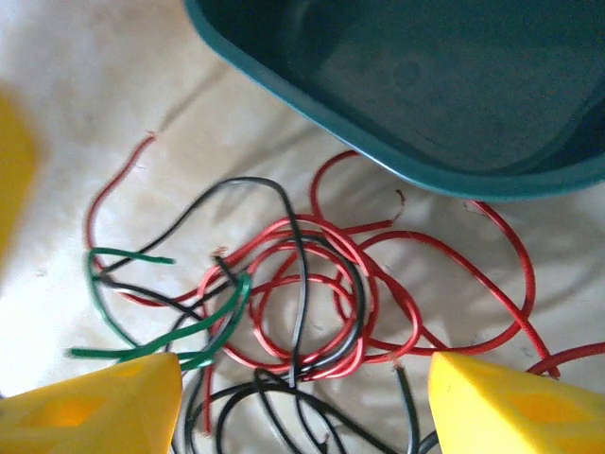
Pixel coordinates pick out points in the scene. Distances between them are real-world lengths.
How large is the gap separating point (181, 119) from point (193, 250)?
7.4 cm

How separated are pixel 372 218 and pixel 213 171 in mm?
89

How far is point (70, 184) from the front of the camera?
23.9cm

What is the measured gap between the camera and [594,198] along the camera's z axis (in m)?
0.135

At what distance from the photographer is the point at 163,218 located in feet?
0.685

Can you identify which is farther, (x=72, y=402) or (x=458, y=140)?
(x=458, y=140)

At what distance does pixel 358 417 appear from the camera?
6.37 inches

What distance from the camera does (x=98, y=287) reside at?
0.222 metres

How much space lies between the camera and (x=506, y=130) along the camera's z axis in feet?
0.473

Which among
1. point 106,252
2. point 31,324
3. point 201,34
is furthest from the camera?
point 31,324

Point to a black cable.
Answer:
(303, 268)

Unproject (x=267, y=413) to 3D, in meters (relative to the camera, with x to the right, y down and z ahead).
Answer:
(-0.017, 0.085, 0.172)

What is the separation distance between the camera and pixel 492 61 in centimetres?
14.8

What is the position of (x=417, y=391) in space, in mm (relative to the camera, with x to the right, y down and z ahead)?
(48, 66, 154)

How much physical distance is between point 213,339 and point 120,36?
19.5cm

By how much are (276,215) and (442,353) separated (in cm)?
11.2

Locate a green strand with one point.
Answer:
(142, 352)

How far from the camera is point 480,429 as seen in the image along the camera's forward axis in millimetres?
69

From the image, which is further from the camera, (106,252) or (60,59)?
(60,59)
